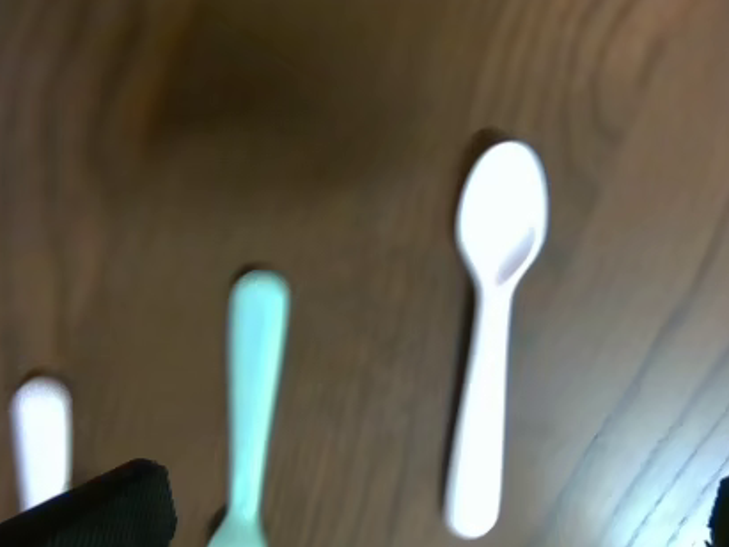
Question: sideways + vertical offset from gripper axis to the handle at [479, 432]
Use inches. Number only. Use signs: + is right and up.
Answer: (0.7, -3.0)

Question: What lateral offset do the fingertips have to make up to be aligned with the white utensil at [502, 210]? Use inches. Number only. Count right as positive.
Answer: 1.0

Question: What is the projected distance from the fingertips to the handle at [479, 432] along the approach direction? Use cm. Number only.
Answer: 12.2

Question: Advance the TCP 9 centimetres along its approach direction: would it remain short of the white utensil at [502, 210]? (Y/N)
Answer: Y

